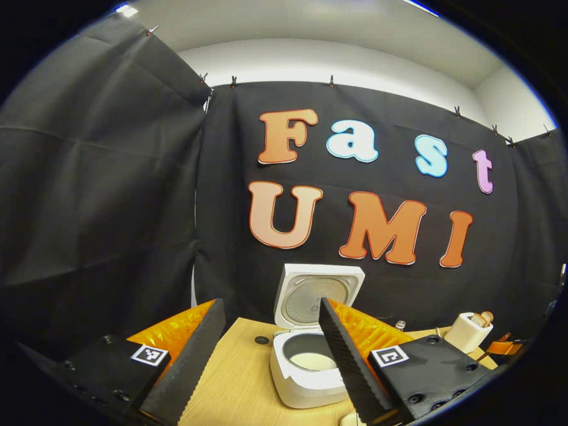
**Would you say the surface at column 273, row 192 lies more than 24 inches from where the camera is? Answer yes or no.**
Yes

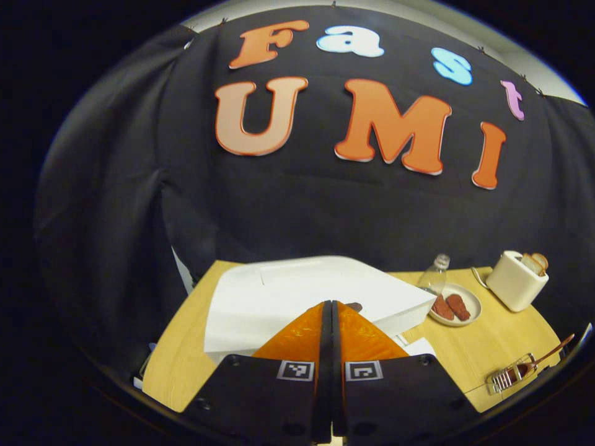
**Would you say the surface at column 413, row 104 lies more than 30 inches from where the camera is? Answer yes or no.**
No

